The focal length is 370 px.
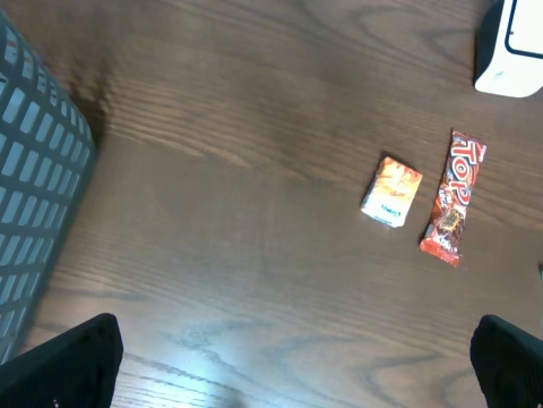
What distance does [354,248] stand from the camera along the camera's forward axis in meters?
0.464

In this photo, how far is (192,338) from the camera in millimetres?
442

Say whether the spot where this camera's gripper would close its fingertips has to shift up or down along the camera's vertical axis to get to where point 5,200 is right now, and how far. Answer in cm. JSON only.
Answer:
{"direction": "up", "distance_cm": 3.7}

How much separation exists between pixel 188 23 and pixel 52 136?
26.2 centimetres

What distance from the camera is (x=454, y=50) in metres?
0.514

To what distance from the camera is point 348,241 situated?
0.465m

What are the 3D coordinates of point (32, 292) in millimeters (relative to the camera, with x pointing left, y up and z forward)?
(261, -97, 417)

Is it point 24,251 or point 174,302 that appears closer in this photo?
point 24,251

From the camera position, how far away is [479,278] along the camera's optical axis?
1.520 ft

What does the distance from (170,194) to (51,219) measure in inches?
5.08

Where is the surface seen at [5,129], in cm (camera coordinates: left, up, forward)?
(19.2, 5.4, 27.6)

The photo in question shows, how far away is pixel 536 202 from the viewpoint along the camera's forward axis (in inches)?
18.98

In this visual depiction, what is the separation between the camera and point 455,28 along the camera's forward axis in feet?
1.706

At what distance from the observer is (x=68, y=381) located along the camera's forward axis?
7.8cm

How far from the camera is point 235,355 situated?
44.0 centimetres

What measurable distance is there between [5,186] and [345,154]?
0.361 meters

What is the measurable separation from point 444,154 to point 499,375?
460mm

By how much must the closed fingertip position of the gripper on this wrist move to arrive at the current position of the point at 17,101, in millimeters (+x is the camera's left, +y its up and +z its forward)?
(191, 109, 185)

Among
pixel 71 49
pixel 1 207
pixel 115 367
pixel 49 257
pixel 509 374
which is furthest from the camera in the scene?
pixel 71 49

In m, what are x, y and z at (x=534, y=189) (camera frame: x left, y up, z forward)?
(-0.367, 0.020, 0.485)

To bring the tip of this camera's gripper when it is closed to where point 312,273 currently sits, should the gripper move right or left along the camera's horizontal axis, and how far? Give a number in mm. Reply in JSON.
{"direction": "right", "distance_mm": 47}

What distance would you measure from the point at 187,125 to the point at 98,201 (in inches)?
5.64

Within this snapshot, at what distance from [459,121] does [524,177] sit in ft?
0.389

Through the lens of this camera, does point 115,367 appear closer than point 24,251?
Yes

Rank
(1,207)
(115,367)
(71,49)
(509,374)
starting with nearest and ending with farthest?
(509,374)
(115,367)
(1,207)
(71,49)

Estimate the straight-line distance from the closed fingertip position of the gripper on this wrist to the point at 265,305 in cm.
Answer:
36.7

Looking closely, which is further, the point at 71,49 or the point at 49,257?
the point at 71,49
